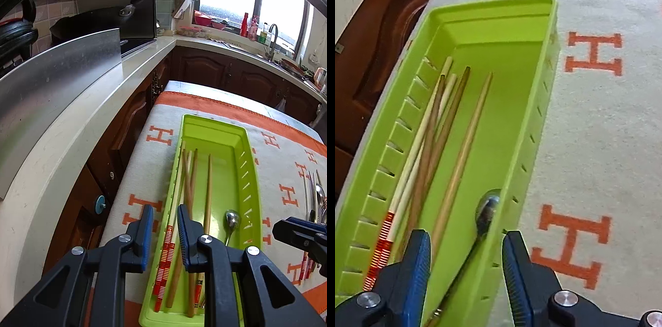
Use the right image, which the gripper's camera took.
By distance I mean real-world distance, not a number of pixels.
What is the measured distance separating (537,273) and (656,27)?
0.226 metres

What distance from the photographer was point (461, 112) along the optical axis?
24.7cm

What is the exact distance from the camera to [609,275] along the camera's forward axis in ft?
0.548

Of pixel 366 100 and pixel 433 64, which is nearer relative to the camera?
pixel 433 64

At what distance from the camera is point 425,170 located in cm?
23.3

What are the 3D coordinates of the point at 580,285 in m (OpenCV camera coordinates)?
(0.050, 0.072, 0.171)

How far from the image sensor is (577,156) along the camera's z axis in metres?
0.203

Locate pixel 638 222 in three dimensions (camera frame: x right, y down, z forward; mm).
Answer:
(86, 36, 172)

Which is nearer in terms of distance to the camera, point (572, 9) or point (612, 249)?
point (612, 249)

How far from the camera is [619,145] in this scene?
195 mm

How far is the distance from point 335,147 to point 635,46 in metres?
0.317

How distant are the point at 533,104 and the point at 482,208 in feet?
0.248

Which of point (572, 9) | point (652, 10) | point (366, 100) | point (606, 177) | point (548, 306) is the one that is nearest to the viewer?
point (548, 306)

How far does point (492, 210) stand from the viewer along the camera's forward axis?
0.659ft

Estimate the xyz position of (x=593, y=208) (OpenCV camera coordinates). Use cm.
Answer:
(6.0, 2.8, 18.6)

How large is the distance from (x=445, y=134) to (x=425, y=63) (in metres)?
0.066

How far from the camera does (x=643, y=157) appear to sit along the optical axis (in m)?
0.186

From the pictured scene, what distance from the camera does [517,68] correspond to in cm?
24.5

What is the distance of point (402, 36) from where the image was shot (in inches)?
15.03

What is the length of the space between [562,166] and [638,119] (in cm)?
6.3

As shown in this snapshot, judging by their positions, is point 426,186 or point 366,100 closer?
point 426,186

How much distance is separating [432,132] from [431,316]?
14.1 centimetres

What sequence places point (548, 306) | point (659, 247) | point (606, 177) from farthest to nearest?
1. point (606, 177)
2. point (659, 247)
3. point (548, 306)
